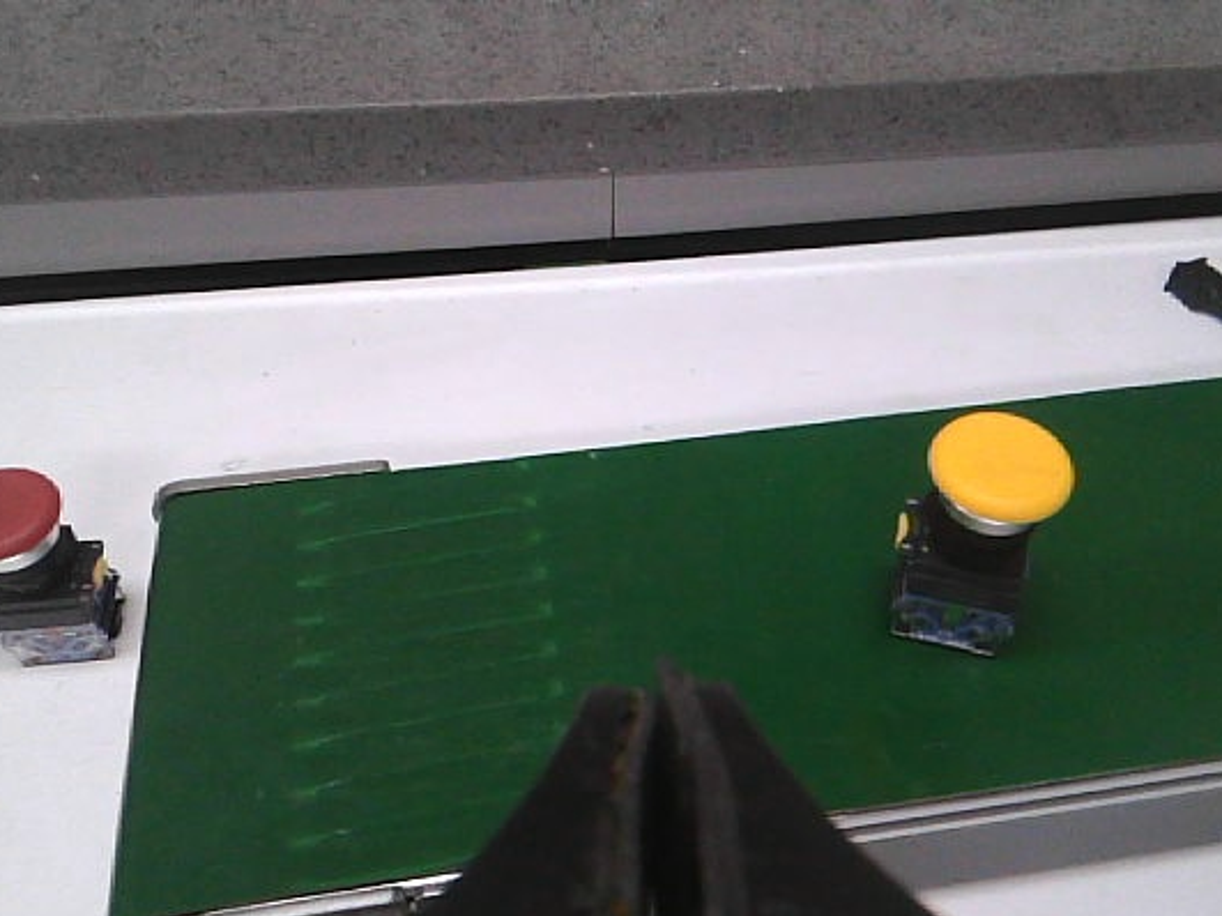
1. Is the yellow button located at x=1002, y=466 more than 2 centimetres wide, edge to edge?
Yes
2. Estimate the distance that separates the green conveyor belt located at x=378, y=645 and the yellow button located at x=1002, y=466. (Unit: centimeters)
19.5 centimetres
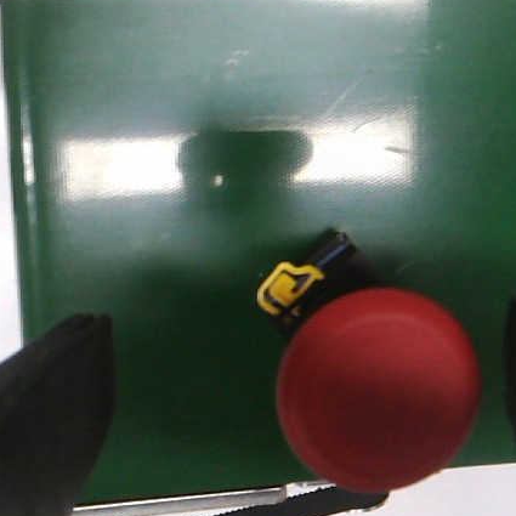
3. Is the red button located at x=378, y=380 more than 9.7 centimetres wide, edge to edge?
No
